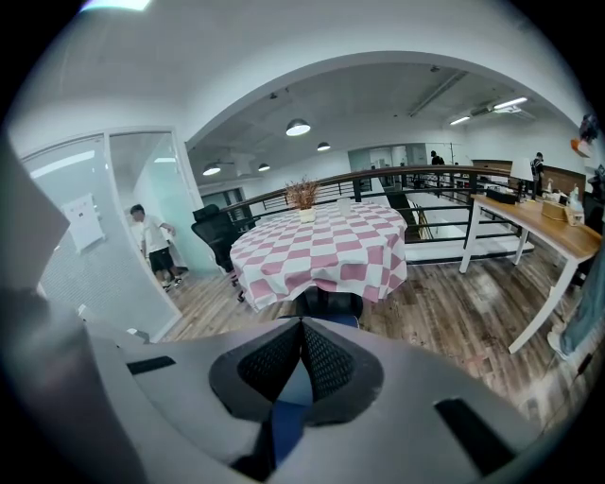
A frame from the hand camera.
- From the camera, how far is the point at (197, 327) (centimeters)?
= 118.4
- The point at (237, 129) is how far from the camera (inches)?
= 131.3
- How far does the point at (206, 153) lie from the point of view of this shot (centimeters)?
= 367.4
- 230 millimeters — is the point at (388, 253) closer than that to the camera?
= Nope.
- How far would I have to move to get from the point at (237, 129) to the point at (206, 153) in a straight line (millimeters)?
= 1349
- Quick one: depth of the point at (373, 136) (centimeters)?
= 418.2
